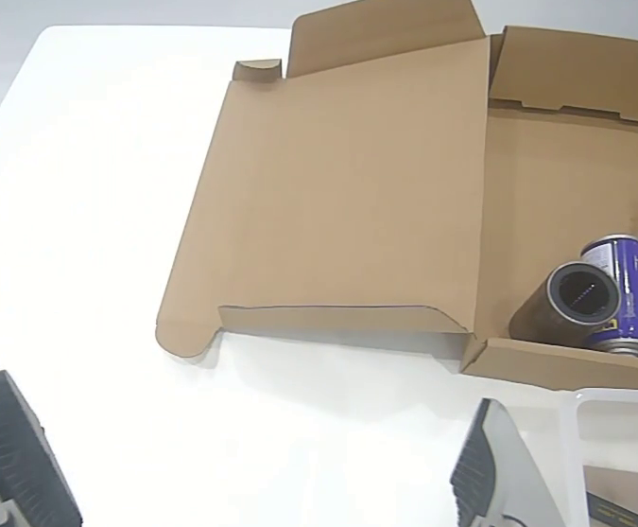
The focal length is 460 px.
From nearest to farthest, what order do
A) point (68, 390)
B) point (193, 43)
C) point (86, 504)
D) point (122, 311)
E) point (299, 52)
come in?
1. point (86, 504)
2. point (68, 390)
3. point (122, 311)
4. point (299, 52)
5. point (193, 43)

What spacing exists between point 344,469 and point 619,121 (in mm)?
445

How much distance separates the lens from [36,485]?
0.284 feet

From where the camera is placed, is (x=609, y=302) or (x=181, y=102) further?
(x=181, y=102)

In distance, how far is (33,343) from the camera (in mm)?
401

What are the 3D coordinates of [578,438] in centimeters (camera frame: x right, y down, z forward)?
(20.5, 13.4, 35.8)

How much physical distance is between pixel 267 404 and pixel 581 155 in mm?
388

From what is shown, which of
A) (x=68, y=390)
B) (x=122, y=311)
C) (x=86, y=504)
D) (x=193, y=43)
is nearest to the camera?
(x=86, y=504)

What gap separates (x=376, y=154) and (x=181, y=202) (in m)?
0.20

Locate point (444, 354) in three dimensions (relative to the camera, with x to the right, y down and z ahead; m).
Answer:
(0.107, 0.077, 0.396)

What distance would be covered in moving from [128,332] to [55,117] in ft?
1.04

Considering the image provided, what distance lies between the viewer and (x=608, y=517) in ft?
1.05

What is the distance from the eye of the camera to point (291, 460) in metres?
0.35

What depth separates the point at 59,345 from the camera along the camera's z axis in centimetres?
40.0

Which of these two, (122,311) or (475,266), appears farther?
(122,311)

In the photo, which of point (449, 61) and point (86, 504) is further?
point (449, 61)

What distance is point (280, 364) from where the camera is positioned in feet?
1.28

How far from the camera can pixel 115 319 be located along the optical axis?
1.360ft

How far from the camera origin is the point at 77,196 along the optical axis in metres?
0.49

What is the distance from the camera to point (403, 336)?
405mm

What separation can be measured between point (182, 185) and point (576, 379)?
403 mm

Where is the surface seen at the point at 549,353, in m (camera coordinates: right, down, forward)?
(0.159, 0.062, 0.329)

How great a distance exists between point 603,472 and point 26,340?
0.52 metres
